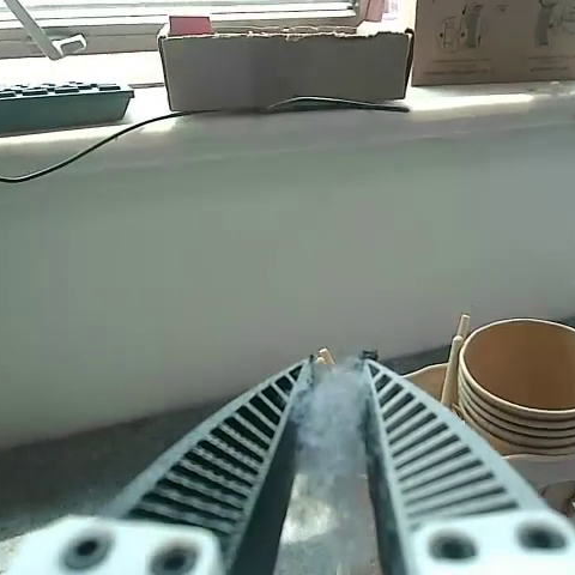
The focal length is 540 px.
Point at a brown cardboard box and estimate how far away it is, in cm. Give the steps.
Location: (283, 61)
Opposite edges: (165, 74), (408, 69)
Size in the image = sqrt((408 - 165)**2 + (74 - 69)**2) = 243 px
Physical size ~ 18.1 cm
Distance from the camera = focal length * physical size / size in the image = 540 * 18.1 / 243 = 40.2 cm
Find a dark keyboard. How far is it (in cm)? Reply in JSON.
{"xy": [38, 101], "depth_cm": 36.9}
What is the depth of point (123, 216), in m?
0.43
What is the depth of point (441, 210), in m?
0.52
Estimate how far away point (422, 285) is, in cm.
56.0
